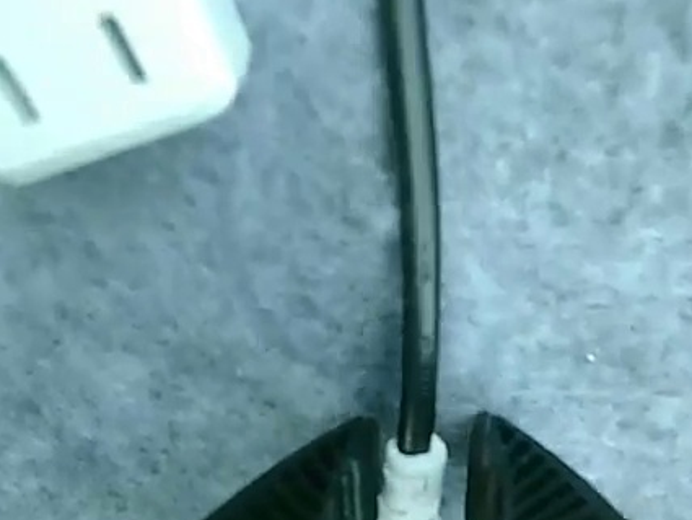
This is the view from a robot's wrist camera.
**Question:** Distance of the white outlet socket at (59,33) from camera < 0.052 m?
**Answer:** No.

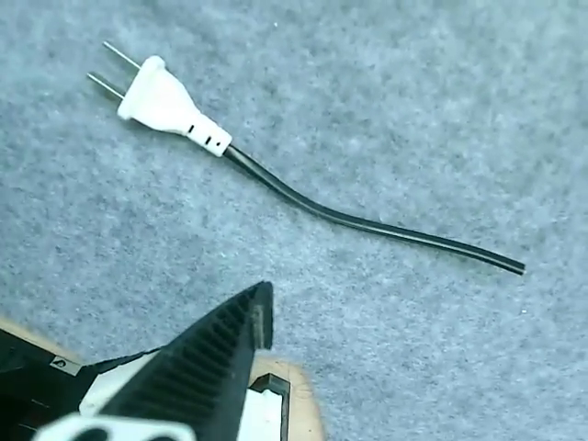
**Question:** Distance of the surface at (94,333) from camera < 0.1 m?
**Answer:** No.

